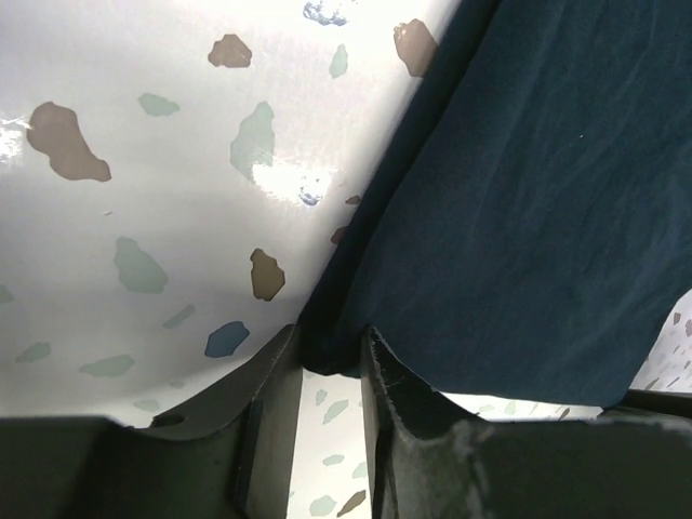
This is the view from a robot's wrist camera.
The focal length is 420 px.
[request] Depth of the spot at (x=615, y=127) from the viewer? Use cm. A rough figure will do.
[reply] Around 17 cm.
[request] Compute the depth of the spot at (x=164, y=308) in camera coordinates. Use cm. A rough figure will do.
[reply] Around 12 cm.
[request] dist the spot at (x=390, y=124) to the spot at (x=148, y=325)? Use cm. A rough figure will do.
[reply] I'd say 9 cm.
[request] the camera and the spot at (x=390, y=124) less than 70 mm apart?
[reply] no
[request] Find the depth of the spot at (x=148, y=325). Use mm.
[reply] The spot at (x=148, y=325) sits about 125 mm away.
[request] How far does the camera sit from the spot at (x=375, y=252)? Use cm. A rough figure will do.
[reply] Roughly 14 cm from the viewpoint.
